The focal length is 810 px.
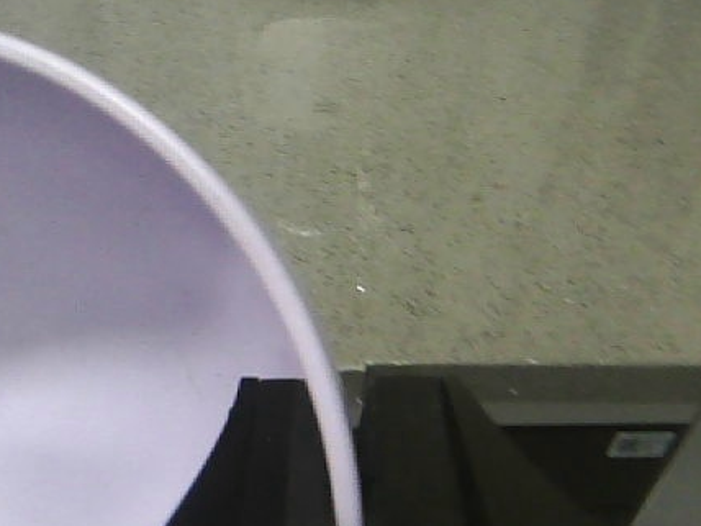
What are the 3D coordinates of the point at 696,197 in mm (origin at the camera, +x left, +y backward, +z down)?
(-245, -578, -47)

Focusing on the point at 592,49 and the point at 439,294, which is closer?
the point at 439,294

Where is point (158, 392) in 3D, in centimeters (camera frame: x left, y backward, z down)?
(3.5, -15.0, 2.4)

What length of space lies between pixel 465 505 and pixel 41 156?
0.084 meters

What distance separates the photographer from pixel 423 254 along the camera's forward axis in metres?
0.522

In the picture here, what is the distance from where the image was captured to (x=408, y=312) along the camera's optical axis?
19.11 inches

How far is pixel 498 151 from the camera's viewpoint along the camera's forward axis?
606 mm

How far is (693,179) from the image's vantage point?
0.594 metres

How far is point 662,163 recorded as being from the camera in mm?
605

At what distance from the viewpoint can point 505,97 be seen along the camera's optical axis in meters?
0.659

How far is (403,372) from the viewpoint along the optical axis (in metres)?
0.430

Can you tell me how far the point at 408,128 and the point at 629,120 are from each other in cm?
17.8

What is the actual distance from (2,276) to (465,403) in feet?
0.289

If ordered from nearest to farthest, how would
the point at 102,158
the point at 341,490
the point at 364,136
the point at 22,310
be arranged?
the point at 341,490, the point at 102,158, the point at 22,310, the point at 364,136

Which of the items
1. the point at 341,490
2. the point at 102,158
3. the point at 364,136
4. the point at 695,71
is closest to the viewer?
the point at 341,490

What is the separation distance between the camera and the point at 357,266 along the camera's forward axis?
1.678 ft

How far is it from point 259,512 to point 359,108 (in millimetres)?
571

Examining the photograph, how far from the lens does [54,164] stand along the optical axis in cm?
12.8

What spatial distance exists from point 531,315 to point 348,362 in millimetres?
117

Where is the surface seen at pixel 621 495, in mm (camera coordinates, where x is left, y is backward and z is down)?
(-190, -584, 163)

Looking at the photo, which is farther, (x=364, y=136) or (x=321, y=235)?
(x=364, y=136)

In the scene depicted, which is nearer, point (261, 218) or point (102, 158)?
point (102, 158)

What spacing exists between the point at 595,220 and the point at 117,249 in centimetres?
46.5
